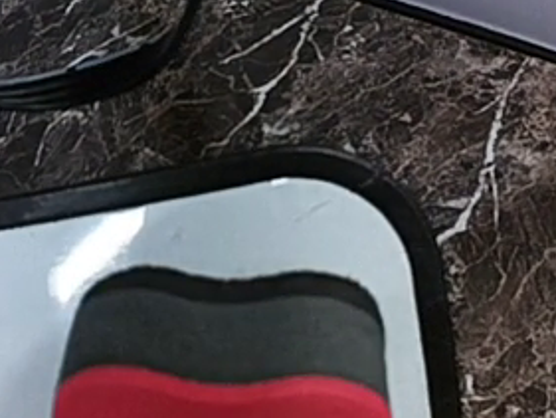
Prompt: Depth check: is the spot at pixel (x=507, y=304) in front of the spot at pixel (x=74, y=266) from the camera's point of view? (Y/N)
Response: N.

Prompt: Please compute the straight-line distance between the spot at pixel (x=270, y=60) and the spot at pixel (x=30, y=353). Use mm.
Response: 406 millimetres.

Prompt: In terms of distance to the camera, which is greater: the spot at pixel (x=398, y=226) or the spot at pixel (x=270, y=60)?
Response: The spot at pixel (x=270, y=60).

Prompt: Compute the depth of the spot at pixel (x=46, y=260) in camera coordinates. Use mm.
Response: 107 millimetres.

